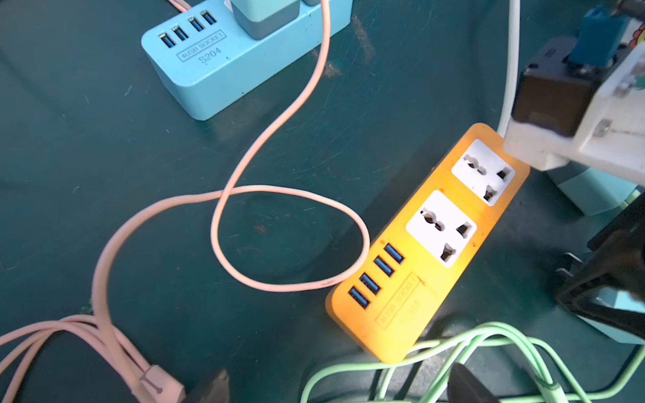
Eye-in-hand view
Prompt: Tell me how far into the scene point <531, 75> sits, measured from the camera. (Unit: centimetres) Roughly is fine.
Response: 12 cm

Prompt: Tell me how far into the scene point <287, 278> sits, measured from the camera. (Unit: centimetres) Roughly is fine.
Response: 17 cm

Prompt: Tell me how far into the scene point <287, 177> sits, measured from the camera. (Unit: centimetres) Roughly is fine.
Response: 19 cm

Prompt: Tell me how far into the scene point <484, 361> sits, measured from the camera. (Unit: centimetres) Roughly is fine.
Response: 16 cm

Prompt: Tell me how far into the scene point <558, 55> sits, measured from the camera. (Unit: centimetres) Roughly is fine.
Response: 12 cm

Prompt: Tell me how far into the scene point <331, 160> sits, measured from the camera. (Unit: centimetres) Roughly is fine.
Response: 20 cm

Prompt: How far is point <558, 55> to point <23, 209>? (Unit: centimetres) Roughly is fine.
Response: 30 cm

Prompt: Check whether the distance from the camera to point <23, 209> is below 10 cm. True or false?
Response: false

